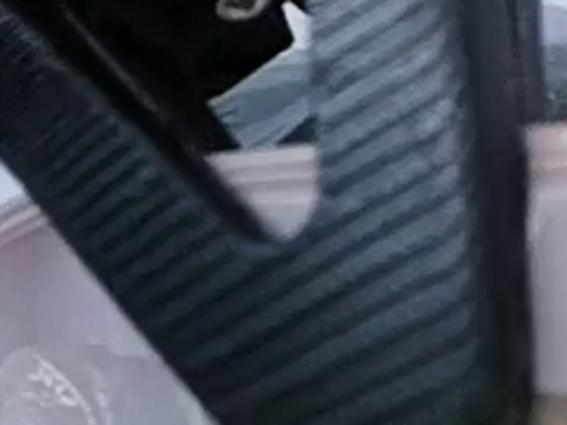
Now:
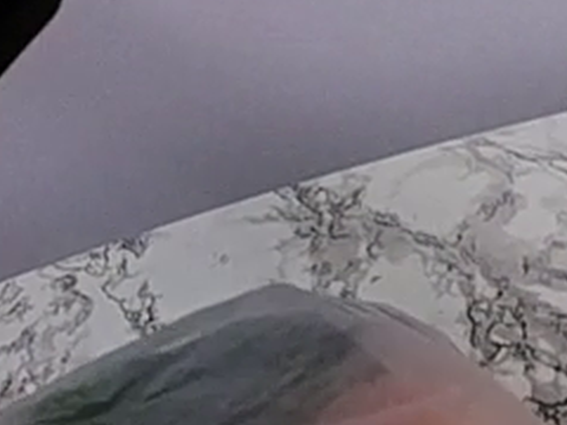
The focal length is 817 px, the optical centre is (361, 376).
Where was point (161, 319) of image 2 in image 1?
hidden
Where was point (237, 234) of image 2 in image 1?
hidden
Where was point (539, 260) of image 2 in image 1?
out of view
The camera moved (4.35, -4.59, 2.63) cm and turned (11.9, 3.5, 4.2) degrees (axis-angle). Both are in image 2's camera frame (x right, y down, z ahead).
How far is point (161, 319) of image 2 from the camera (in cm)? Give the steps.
In image 1: hidden, so can't triangulate
Estimated depth ≈ 43.5 cm
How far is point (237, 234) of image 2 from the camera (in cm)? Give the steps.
In image 1: hidden, so can't triangulate
Estimated depth ≈ 51.2 cm
